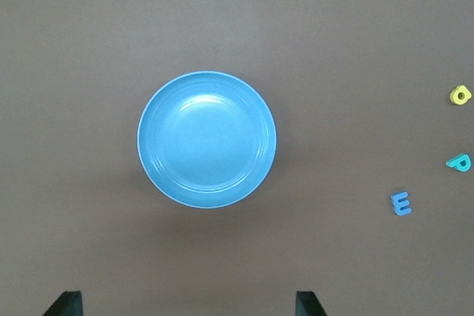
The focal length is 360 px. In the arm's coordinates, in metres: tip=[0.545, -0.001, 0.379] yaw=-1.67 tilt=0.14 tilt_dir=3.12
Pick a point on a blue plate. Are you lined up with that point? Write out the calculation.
Blue plate: pixel (206, 132)
Where the gripper would land: (202, 146)
Error right in the picture: about 0.007 m
Error up in the picture: about 0.021 m
Picture right, in the arm's axes = (cos(yaw), sin(yaw)) = (cos(-1.67), sin(-1.67)) = (-0.099, -0.995)
Picture up, in the arm's axes = (-sin(yaw), cos(yaw)) = (0.995, -0.099)
Move = error right * picture right + error up * picture up = 0.007 * (-0.099, -0.995) + 0.021 * (0.995, -0.099) = (0.020, -0.009) m
New position = tip + move = (0.545, -0.001) + (0.020, -0.009) = (0.565, -0.010) m
Distance to move = sqrt(0.020^2 + (-0.009)^2) = 0.022 m
Lined up (within 0.02 m)? 0.022 >= 0.02, so no
